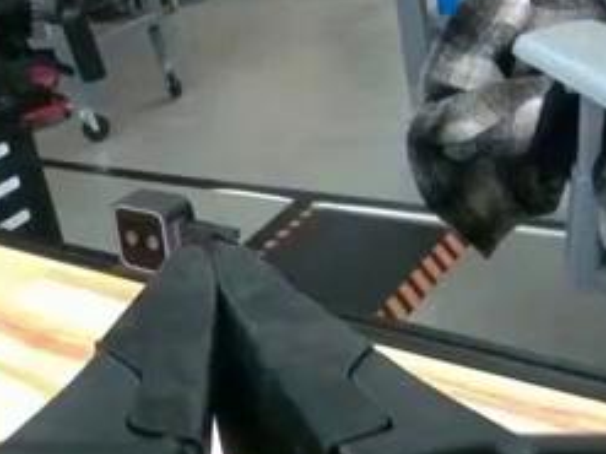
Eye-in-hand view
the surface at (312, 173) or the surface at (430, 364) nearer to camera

the surface at (430, 364)

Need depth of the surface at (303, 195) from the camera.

approximately 217.0 centimeters

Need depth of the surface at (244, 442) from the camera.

approximately 8.6 centimeters

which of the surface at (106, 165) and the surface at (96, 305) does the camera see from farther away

the surface at (106, 165)

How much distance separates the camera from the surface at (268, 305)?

approximately 8.8 centimeters

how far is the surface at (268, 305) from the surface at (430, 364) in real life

approximately 30.8 centimeters

